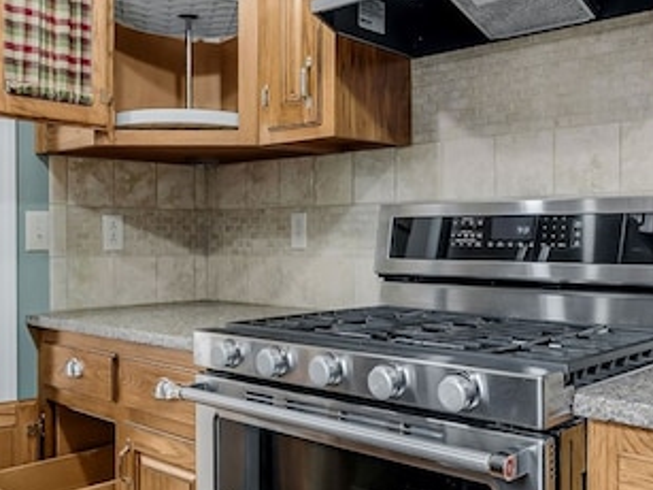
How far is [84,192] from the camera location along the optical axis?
2.44 m

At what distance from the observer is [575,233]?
5.49ft

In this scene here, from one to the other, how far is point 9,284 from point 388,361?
1435mm

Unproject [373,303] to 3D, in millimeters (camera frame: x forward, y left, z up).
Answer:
(2183, -130, -162)

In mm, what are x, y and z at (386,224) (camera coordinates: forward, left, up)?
(2041, -155, 52)

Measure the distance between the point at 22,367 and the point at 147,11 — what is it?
1.08 metres

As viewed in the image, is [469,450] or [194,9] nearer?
[469,450]

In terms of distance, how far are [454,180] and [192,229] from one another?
1.06m

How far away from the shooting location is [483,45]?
194 cm

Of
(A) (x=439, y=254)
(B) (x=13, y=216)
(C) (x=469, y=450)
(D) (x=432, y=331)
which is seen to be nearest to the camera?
(C) (x=469, y=450)

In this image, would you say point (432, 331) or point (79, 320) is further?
point (79, 320)

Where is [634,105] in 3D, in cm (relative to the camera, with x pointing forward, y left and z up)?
(167, -66, 30)

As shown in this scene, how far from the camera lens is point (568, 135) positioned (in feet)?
5.87

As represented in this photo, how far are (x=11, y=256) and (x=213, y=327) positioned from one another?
825mm

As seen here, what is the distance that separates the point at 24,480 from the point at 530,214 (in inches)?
59.8

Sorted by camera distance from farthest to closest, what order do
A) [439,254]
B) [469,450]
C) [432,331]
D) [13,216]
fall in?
[13,216], [439,254], [432,331], [469,450]

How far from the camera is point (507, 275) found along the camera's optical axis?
1766 millimetres

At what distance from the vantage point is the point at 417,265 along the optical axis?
195cm

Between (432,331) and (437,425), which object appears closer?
(437,425)

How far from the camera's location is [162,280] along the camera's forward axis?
8.59ft

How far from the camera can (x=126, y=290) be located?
2.54m

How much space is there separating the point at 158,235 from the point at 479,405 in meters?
1.68

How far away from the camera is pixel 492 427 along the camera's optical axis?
1155mm
